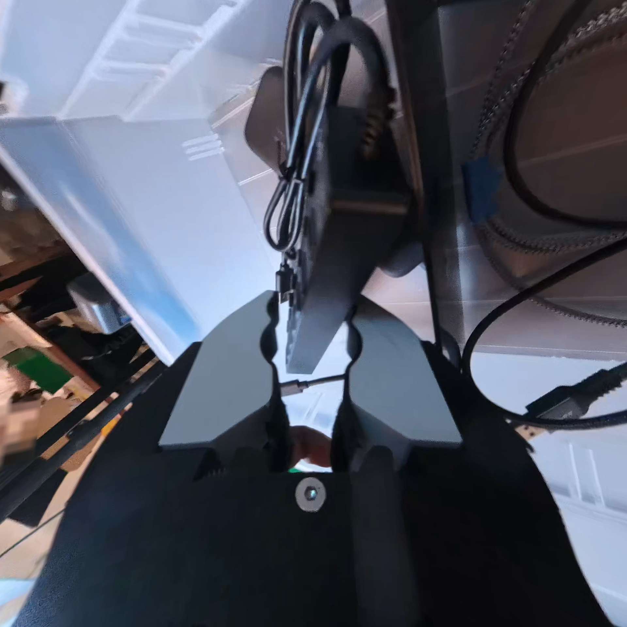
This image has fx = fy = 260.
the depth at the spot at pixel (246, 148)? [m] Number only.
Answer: 0.164
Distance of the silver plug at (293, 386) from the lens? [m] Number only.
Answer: 0.201
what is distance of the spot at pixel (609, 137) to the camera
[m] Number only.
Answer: 0.094
